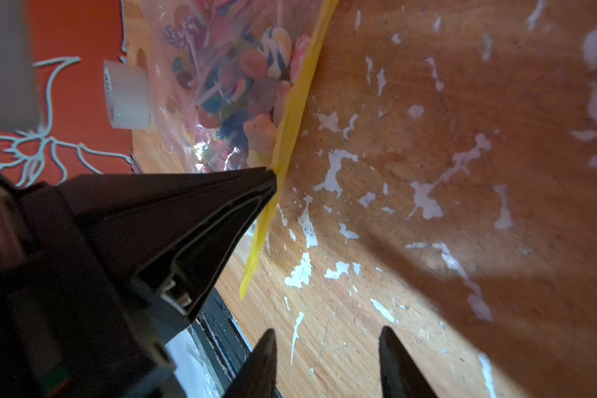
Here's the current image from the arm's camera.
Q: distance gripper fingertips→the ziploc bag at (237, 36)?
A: Approximately 7.1 inches.
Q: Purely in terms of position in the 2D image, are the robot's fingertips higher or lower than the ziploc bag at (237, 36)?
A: Lower.
